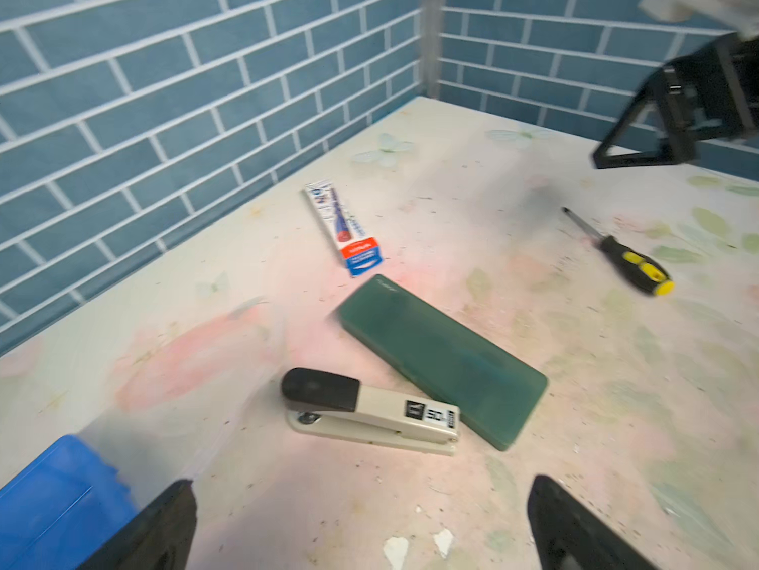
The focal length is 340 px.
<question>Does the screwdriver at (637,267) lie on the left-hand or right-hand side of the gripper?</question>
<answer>right</answer>
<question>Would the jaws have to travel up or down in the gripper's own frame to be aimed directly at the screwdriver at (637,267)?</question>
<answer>down</answer>
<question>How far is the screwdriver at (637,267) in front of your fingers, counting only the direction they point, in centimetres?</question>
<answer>26.2 cm</answer>
